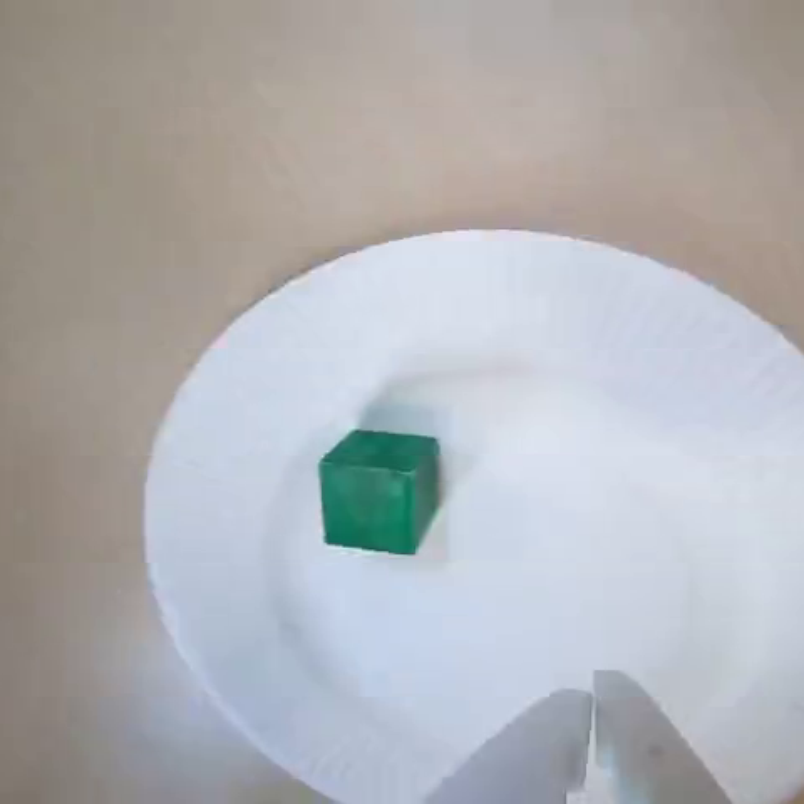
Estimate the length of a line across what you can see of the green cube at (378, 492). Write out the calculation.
True size ~ 2.8 cm
Endpoints: (373, 550), (384, 432)
Size in the image = sqrt((384 - 373)**2 + (550 - 432)**2) = 119 px
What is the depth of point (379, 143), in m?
0.121
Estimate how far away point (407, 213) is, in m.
0.126
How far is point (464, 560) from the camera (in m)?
0.158
